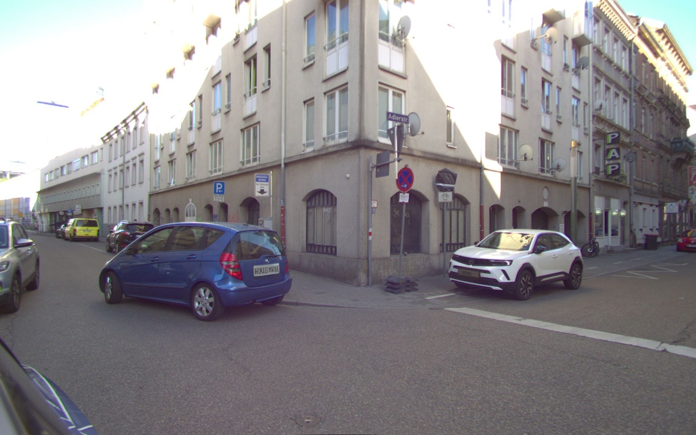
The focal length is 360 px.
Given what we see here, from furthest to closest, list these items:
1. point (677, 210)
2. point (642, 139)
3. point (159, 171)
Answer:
1. point (677, 210)
2. point (642, 139)
3. point (159, 171)

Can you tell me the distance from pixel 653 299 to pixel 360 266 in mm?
6559

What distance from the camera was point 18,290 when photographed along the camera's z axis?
21.1 feet

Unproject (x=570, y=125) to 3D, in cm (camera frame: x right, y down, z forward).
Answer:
(1121, -431, 1778)

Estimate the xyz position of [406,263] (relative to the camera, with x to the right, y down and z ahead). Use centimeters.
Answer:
(177, 128, 1011)

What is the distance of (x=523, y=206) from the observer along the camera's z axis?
1464cm

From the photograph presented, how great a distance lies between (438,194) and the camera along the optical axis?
1079 cm

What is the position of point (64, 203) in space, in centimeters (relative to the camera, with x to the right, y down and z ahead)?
(-3665, -165, 4762)

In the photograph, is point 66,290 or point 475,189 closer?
point 66,290

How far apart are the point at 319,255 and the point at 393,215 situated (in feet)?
8.22

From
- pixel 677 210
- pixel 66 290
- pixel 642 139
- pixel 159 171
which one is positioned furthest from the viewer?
pixel 677 210

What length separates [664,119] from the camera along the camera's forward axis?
29.7 meters

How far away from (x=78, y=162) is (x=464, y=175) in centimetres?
4834

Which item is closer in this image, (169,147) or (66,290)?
(66,290)

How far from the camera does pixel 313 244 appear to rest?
442 inches

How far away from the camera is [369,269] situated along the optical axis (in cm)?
924

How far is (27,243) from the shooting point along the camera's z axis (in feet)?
22.7

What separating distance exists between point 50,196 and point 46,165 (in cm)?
794

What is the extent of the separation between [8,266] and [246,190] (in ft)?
28.2

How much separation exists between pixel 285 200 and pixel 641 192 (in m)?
25.2

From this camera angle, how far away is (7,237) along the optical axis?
672 cm

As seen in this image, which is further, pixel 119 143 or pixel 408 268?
pixel 119 143

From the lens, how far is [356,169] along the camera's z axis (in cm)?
939
